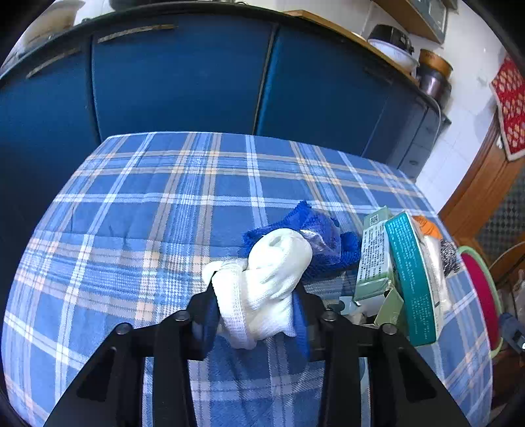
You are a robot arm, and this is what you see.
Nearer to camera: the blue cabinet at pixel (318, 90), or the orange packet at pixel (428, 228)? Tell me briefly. It looks like the orange packet is nearer.
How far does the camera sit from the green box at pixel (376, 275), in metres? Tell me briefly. Approximately 0.112 meters.
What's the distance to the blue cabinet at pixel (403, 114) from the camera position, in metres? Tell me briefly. It's roughly 0.585 meters from the lens.
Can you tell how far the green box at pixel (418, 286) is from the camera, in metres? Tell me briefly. The green box at pixel (418, 286) sits about 0.090 meters away.
